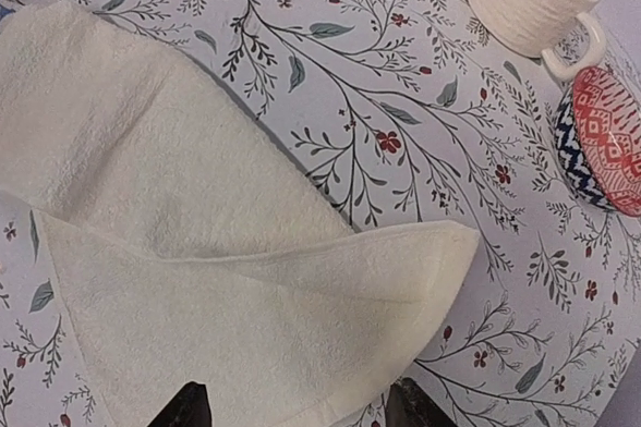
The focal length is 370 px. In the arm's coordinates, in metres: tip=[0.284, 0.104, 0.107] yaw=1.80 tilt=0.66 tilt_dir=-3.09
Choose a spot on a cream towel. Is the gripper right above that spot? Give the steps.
Cream towel: at (208, 270)
Spot straight below the gripper: (273, 345)
Gap right in the image ≈ -0.033 m
Gap up in the image ≈ 0.042 m
Image right, in the arm's axes = (cos(yaw), sin(yaw)) = (cos(1.80), sin(1.80)) = (-0.227, 0.974)
Image up, in the arm's axes = (-sin(yaw), cos(yaw)) = (-0.974, -0.227)
Move = gap right × image right + gap up × image up = -0.033 × (-0.227, 0.974) + 0.042 × (-0.974, -0.227) = (-0.033, -0.042) m
Goal = tip + move = (0.284, 0.104) + (-0.033, -0.042) = (0.251, 0.062) m
Distance to move = √((-0.033)² + (-0.042)²) = 0.053 m
Lined up (within 0.02 m)? 0.053 ≥ 0.02, so no
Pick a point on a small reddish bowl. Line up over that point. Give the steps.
Small reddish bowl: at (593, 99)
Spot straight below the gripper: (273, 345)
Gap right in the image ≈ 0.263 m
Gap up in the image ≈ 0.162 m
Image right, in the arm's axes = (cos(yaw), sin(yaw)) = (cos(1.80), sin(1.80)) = (-0.227, 0.974)
Image up, in the arm's axes = (-sin(yaw), cos(yaw)) = (-0.974, -0.227)
Move = gap right × image right + gap up × image up = 0.263 × (-0.227, 0.974) + 0.162 × (-0.974, -0.227) = (-0.217, 0.219) m
Goal = tip + move = (0.284, 0.104) + (-0.217, 0.219) = (0.067, 0.323) m
Distance to move = √((-0.217)² + 0.219²) = 0.308 m
Lined up to begin with (within 0.02 m)? 0.308 ≥ 0.02, so no
